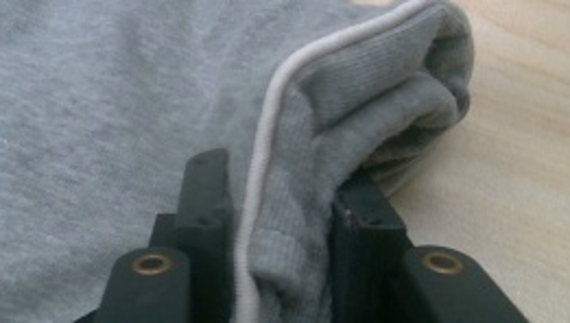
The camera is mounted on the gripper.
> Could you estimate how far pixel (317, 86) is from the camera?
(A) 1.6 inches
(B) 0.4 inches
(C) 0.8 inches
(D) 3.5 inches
D
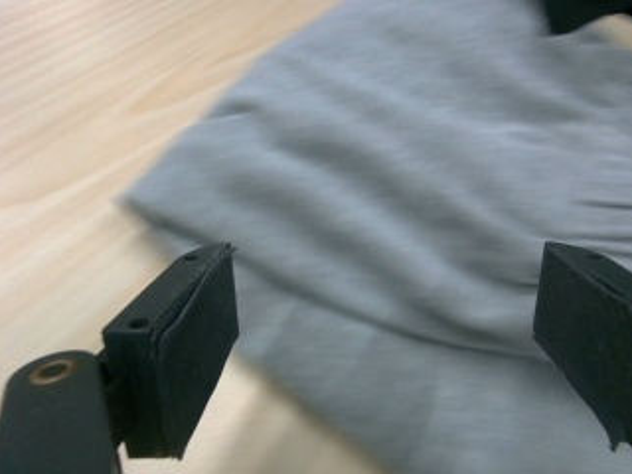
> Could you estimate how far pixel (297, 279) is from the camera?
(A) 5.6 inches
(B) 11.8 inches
A
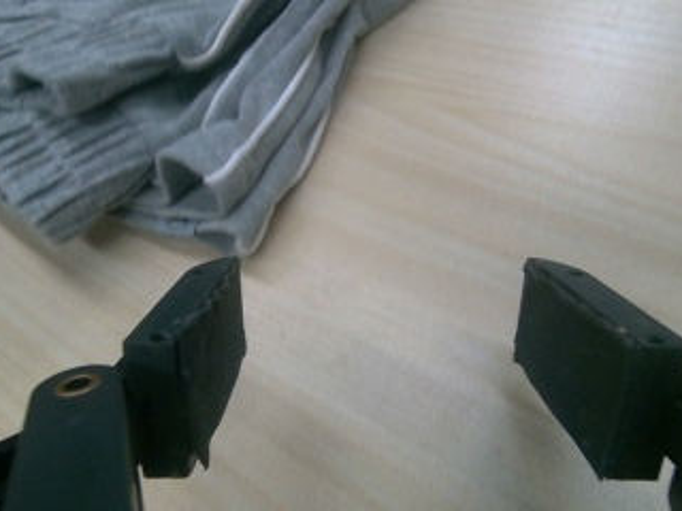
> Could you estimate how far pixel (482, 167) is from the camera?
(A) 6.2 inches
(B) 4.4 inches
A
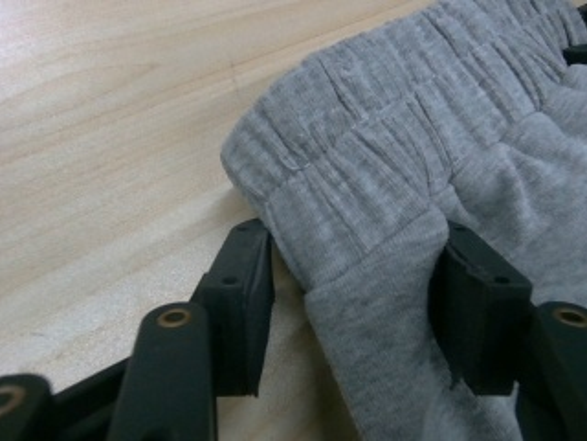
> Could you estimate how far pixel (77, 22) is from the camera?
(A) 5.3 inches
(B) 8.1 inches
A
